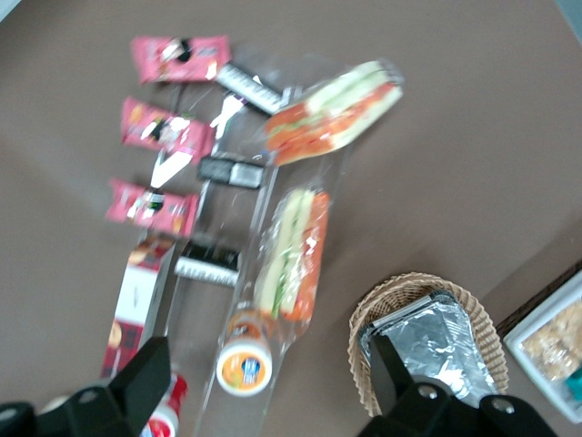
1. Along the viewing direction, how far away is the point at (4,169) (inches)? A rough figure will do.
About 20 inches
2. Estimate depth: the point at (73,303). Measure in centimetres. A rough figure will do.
About 56 centimetres
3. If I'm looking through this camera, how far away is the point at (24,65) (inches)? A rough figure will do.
About 19 inches
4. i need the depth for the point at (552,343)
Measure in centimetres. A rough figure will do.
About 58 centimetres
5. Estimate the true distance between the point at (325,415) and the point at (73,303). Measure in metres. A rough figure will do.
About 0.47 metres
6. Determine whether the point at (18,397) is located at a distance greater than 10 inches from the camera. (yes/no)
Yes
